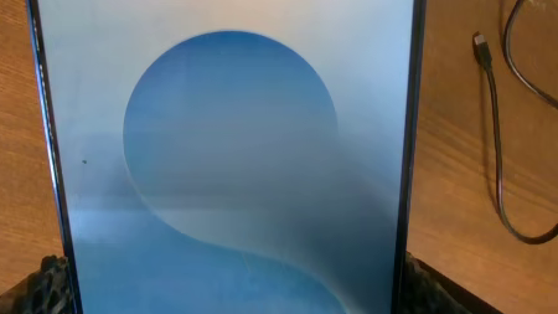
(1) What's the camera's distance to the spot at x=48, y=245, in metres? Return JSON.
Solution: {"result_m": 0.271}
(2) Depth estimate for the spot at x=351, y=255, please. [metres] Return JSON.
Solution: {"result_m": 0.099}
(3) I want to know how far the spot at x=133, y=293 is from the camera. [metres] Return JSON.
Solution: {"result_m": 0.096}
(4) Identify the one closer to the camera: the spot at x=186, y=6 or the spot at x=420, y=148. Return JSON.
Solution: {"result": "spot at x=186, y=6"}
(5) Under 0.041 m from the camera, the spot at x=336, y=142? Return JSON.
Solution: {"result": false}
(6) Distance of the spot at x=87, y=202 from the lens, in metres? Return JSON.
Solution: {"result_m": 0.089}
(7) What's the length of the vector from the spot at x=133, y=293 to the spot at x=351, y=255, in metres? Return JSON.
Solution: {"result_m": 0.053}
